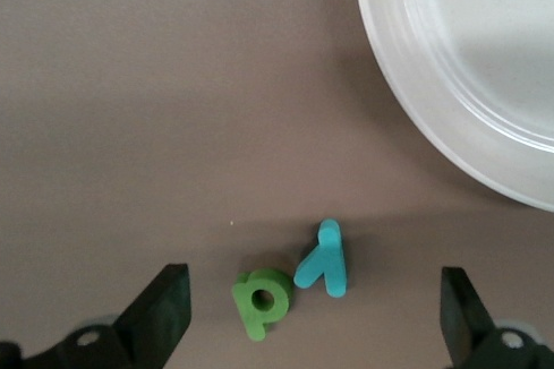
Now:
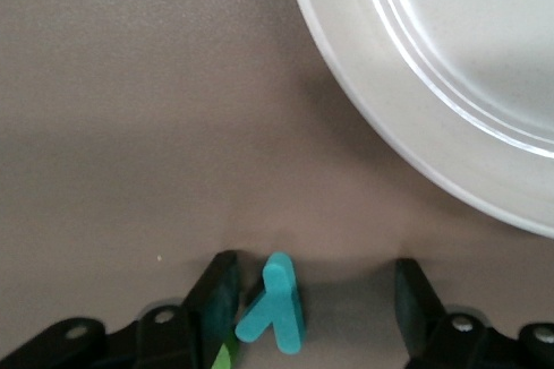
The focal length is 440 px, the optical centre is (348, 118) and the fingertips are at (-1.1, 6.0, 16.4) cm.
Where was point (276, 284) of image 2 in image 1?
[328, 241]
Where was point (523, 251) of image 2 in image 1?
[519, 220]
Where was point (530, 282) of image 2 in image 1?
[522, 243]
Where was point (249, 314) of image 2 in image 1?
[305, 266]
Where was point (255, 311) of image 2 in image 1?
[309, 264]
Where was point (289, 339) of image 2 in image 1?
[336, 285]
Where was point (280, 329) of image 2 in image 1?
[329, 278]
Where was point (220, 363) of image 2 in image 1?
[280, 303]
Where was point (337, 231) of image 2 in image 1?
[364, 197]
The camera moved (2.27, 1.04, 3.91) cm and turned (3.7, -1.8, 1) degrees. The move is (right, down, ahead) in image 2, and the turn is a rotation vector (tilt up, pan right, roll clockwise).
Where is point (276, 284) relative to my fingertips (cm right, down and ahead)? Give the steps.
Match in image 1: (328, 241)
Lens distortion: small
Corrected for the turn = (328, 241) rotated by (-3.7, 1.8, -1) degrees = (344, 272)
Disparity in x = 344 - 276 = 68 px
Pixels from centre = 344 - 348 = -4 px
Depth = (focal length * move right - pixels from centre * move ahead) / disparity = (440 * 2.27 - (-4) * 3.91) / 68 = (998.8 - (-15.64)) / 68 = 1014.44 / 68 = 14.9 cm
Right of the camera = (x - centre x) * depth / focal length = (276 - 348) * 14.9 / 440 = -2.4 cm
Down from the camera = (y - centre y) * depth / focal length = (284 - 118) * 14.9 / 440 = 5.6 cm
Offset = (right, down, depth) - fingertips = (-2.4, 5.6, 14.9) - (-1.1, 6.0, 16.4) = (-1.3, -0.4, -1.5) cm
Between the fingers? yes
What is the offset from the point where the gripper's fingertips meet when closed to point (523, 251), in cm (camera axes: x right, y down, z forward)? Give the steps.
Match in image 1: (519, 220)
Lens distortion: small
Corrected for the turn = (519, 220) rotated by (-3.7, 1.8, -1) degrees = (540, 249)
Disparity in x = 540 - 523 = 17 px
Pixels from centre = 540 - 348 = 192 px
Depth = (focal length * move right - pixels from centre * move ahead) / disparity = (440 * 2.27 - 192 * 3.91) / 17 = (998.8 - 750.72) / 17 = 248.08 / 17 = 14.6 cm
Right of the camera = (x - centre x) * depth / focal length = (523 - 348) * 14.6 / 440 = 5.8 cm
Down from the camera = (y - centre y) * depth / focal length = (251 - 118) * 14.6 / 440 = 4.4 cm
Offset = (right, down, depth) - fingertips = (5.8, 4.4, 14.6) - (-1.1, 6.0, 16.4) = (6.9, -1.6, -1.8) cm
Between the fingers? no
